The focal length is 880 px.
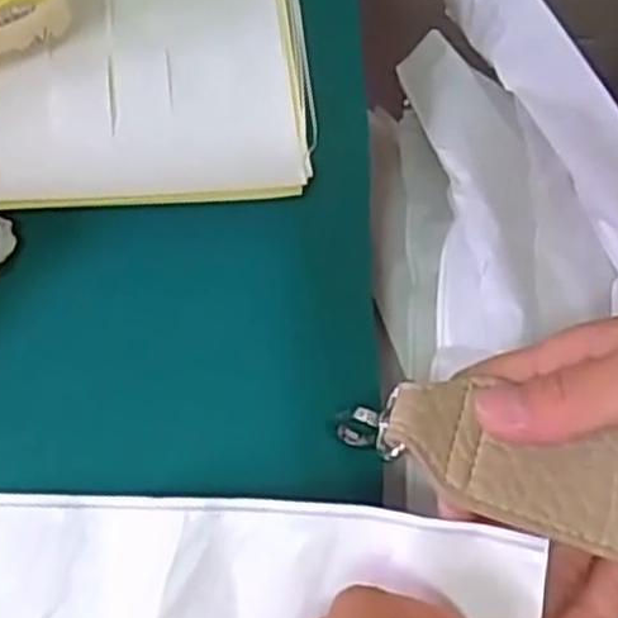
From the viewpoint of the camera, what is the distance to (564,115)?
0.344 m

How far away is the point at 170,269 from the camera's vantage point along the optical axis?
310 mm

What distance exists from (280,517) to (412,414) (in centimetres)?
5.1

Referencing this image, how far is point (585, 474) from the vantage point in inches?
10.21

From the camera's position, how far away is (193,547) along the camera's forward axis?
0.910 feet

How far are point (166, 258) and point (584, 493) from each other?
155 mm

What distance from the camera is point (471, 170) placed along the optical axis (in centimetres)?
34.7

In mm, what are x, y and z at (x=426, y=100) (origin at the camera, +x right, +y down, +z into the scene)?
(53, -94, 386)

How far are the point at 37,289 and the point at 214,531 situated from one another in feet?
0.342

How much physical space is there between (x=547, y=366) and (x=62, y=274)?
0.544 ft

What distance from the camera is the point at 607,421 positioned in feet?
0.803

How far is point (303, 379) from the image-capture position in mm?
313

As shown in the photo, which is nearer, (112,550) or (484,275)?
(112,550)

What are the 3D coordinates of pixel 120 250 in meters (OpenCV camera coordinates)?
(-0.066, -0.021, 0.310)

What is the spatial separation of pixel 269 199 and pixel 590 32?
0.641 meters

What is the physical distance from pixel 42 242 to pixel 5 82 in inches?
2.73

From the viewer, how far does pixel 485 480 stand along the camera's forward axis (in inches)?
10.23

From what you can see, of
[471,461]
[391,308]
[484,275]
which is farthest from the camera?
[391,308]

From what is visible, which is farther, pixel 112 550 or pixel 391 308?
pixel 391 308

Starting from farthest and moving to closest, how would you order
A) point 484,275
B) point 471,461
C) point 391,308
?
point 391,308
point 484,275
point 471,461

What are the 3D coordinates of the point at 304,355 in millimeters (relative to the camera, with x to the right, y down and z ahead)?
(-2, 15, 315)

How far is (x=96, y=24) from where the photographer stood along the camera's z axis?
34.1 cm
